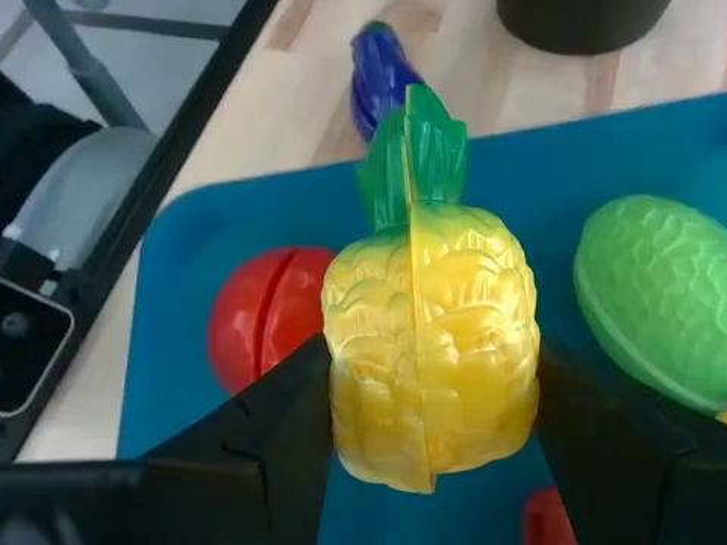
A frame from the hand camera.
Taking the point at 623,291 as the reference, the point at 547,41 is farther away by 89mm.
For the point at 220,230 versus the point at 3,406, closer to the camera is the point at 220,230.
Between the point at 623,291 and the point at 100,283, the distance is 206mm.
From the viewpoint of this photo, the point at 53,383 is 202mm away.
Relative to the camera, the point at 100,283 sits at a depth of 221mm.
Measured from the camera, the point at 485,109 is 224mm away.
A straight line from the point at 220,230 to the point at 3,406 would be 106mm long.
